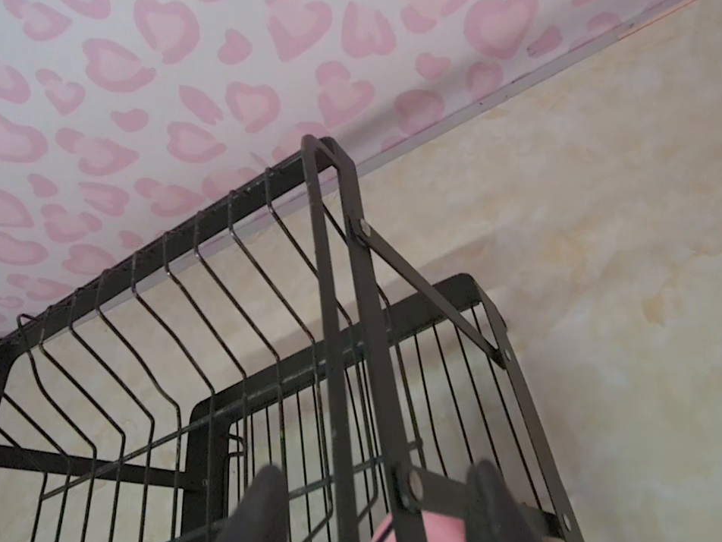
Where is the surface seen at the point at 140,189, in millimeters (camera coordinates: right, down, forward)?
(-271, -96, 623)

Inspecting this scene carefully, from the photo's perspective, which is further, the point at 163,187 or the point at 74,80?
the point at 163,187

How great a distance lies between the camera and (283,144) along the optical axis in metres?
0.586

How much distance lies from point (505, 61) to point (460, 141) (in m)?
0.094

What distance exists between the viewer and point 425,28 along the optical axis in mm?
478

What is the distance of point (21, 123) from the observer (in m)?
0.530

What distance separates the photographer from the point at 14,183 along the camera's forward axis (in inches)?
23.43

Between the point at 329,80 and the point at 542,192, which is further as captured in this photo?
the point at 329,80

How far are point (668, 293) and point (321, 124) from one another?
374 mm

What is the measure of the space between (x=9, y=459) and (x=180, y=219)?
38.7cm

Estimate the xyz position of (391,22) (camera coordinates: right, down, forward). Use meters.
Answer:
(0.030, -0.228, 0.471)

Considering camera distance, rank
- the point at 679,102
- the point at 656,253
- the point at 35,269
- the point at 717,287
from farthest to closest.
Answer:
the point at 35,269
the point at 679,102
the point at 656,253
the point at 717,287

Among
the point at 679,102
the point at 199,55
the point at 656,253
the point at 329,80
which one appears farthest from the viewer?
the point at 329,80

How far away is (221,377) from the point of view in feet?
1.883

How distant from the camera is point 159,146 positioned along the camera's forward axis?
1.881 feet

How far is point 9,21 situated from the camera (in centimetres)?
44.2

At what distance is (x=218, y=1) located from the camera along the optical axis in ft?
1.448

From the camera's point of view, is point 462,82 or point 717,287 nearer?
point 717,287

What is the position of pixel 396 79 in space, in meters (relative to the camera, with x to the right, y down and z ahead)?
(0.038, -0.193, 0.523)

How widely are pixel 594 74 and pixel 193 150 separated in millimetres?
436

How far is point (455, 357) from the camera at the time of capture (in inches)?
17.03

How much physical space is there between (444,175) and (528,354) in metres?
0.194

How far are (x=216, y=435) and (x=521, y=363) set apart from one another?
0.924 feet
